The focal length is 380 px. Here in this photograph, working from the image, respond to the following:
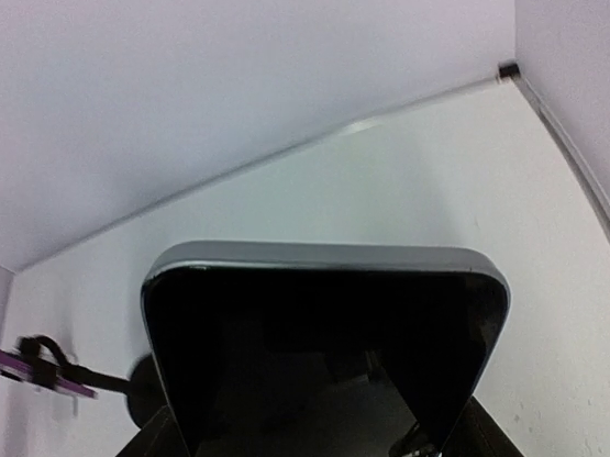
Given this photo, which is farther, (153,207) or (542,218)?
(153,207)

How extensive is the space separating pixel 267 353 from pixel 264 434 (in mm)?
27

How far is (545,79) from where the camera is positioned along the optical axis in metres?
0.388

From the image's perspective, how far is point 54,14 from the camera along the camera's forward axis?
0.322 m

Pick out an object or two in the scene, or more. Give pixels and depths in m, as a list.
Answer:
- glossy dark screen (326, 366): 0.074 m

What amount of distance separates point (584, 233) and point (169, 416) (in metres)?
0.402

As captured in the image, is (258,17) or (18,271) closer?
(258,17)

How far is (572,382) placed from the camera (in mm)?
265

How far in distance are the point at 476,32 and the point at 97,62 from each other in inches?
19.60

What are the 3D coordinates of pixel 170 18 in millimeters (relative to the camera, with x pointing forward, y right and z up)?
(370, -154, 242)

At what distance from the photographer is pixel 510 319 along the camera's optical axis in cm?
31.7

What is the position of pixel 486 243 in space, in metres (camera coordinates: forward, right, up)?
(0.359, 0.187, -0.015)

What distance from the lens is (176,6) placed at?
35.9 centimetres

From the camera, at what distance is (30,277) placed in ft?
2.211

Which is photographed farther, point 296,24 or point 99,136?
point 99,136

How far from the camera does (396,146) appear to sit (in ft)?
1.492

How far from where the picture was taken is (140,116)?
48.2 centimetres

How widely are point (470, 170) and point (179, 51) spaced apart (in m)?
0.374
